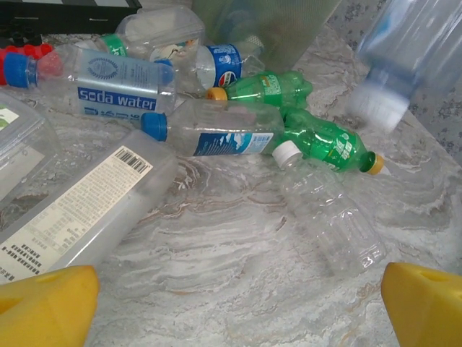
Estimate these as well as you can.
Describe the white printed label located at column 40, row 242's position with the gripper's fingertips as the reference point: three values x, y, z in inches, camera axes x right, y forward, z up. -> (-5.0, 3.5, -0.4)
